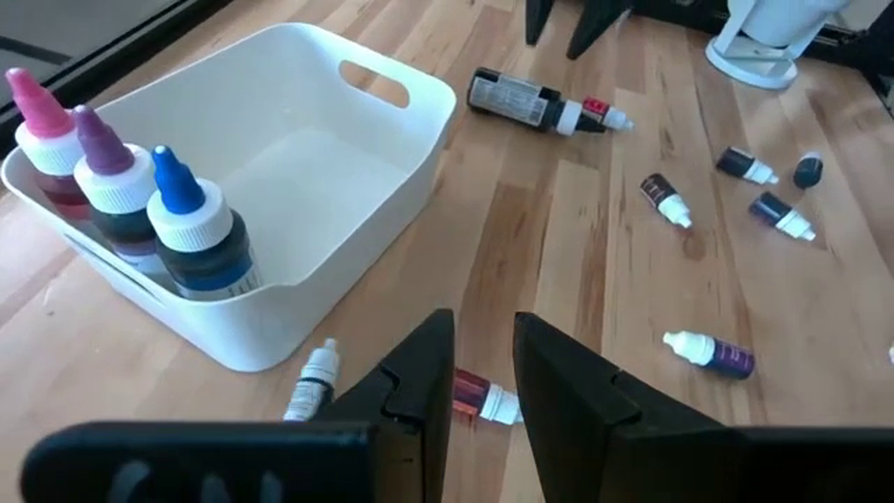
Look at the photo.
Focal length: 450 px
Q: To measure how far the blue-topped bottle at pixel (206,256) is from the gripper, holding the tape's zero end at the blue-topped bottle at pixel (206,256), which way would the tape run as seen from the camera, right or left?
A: right
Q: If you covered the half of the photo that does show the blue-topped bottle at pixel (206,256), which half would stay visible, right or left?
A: right
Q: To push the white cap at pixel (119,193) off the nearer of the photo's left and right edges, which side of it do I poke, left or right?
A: right
